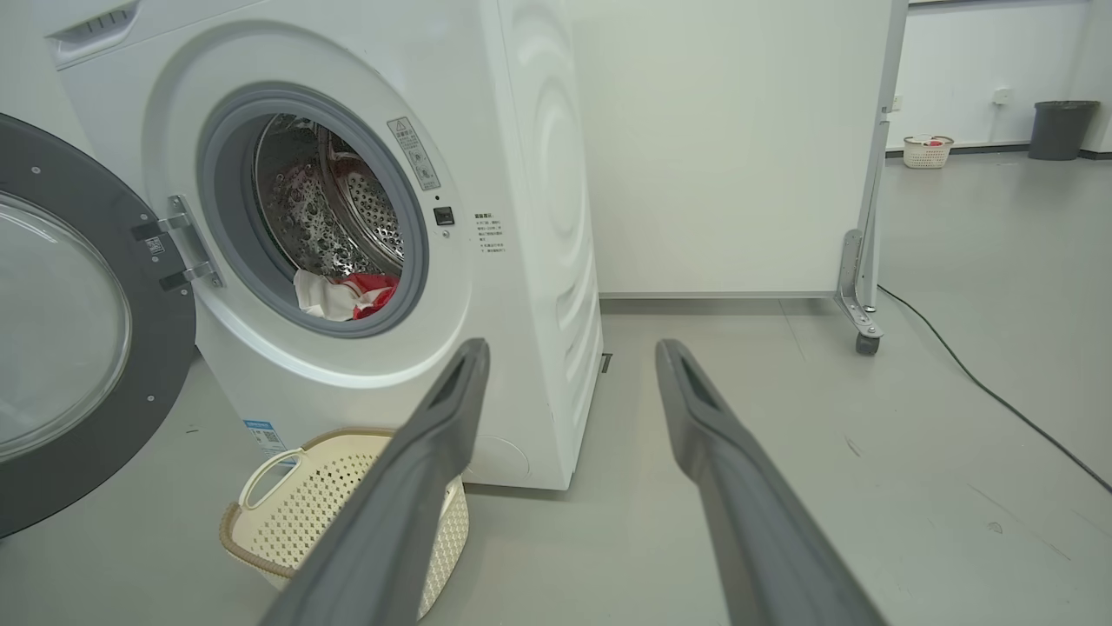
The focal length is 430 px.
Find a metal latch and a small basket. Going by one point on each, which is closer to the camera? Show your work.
Metal latch: pixel (179, 223), depth ≈ 57.3 cm
Small basket: pixel (924, 157), depth ≈ 242.3 cm
Depths: 57.3 < 242.3
Answer: metal latch
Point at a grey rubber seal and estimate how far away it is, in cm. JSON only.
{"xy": [245, 111], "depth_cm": 49.0}
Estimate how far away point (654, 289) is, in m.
1.151
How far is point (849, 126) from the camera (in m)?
0.864
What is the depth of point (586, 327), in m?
0.850
